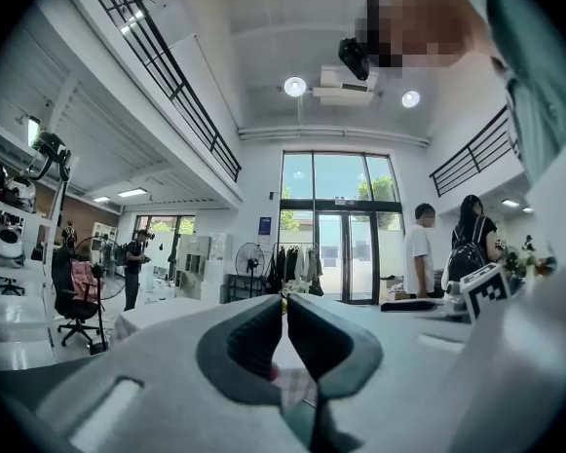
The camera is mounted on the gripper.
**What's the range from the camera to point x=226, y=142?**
344 cm from the camera.

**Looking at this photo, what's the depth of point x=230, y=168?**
Around 361 cm.

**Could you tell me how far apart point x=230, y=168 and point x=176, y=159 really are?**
approx 201 cm

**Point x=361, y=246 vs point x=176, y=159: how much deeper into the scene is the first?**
Point x=361, y=246 is farther by 186 cm.

